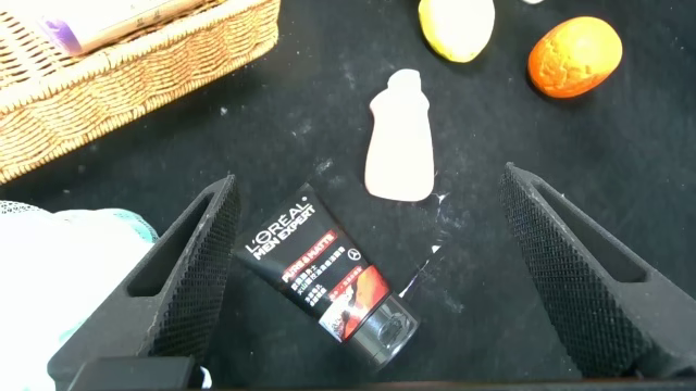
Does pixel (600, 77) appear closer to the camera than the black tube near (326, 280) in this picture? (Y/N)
N
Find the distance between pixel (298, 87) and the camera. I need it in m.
It's roughly 0.296m from the lens.
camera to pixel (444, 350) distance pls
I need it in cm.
Pixel (444, 350) sits about 26.1cm away.
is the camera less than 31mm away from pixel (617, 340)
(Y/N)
N
